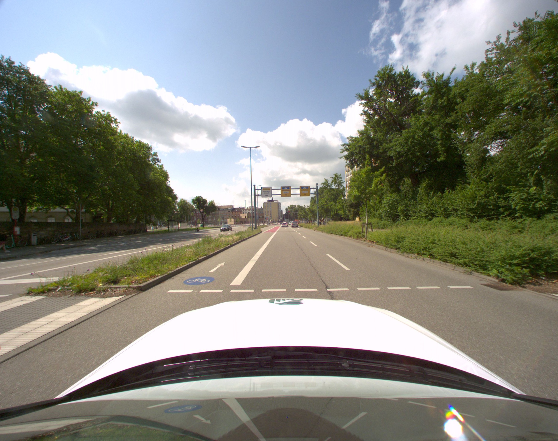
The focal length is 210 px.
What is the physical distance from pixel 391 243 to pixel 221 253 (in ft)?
26.0

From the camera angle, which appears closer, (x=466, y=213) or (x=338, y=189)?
(x=466, y=213)

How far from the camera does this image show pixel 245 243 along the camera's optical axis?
1440 cm

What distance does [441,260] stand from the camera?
6777mm

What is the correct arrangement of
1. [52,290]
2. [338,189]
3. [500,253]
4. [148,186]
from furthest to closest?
[338,189]
[148,186]
[500,253]
[52,290]

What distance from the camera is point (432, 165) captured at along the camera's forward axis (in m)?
24.0

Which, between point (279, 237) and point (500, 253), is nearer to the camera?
point (500, 253)

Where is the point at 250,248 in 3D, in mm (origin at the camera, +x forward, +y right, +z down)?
(11585, -1791, 1598)

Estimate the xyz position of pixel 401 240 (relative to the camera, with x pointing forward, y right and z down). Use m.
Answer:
(9.06, 5.16, 0.92)

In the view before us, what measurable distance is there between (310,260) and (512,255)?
5.33 m

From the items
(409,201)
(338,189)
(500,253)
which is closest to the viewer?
(500,253)

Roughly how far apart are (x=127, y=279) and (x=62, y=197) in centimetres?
3040

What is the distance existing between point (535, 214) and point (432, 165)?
15.4 meters

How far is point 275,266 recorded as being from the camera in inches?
272

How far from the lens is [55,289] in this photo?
15.0 feet

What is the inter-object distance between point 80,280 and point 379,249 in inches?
435

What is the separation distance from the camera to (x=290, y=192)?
35.6m

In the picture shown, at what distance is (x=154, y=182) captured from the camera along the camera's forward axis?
102ft

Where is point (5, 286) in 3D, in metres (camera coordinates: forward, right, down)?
(5.38, -7.16, 1.71)

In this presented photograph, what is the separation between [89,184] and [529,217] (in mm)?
33547

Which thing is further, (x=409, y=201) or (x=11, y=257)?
(x=409, y=201)

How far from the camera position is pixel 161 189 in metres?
32.2

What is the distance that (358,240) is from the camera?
46.8 feet
